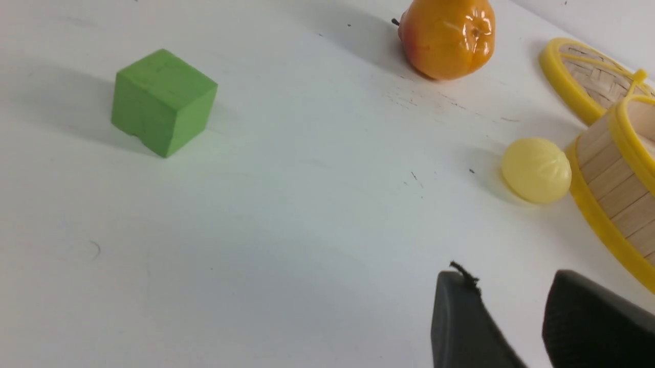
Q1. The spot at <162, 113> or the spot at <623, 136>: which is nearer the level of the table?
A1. the spot at <162, 113>

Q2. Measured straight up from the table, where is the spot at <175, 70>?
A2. 35 millimeters

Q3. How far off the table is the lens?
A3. 184 millimeters

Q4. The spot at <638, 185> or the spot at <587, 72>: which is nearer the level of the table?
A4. the spot at <587, 72>

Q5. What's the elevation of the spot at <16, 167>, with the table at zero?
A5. 0 millimeters

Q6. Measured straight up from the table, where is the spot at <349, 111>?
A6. 0 millimeters

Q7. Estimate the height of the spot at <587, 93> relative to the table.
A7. 19 millimeters

